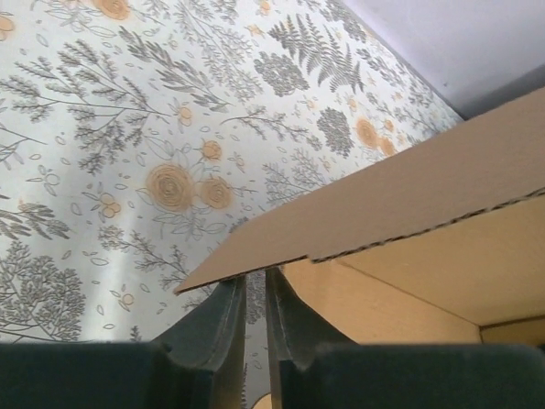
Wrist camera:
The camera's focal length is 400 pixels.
Prompt: For alignment with the box at pixel (495, 256), is a rightward move of the end effector required? True or false?
Response: true

Prompt: Along the approach axis only, how far from the fingertips to the box at pixel (495, 256)? I need it in millimetres.
Response: 62 mm

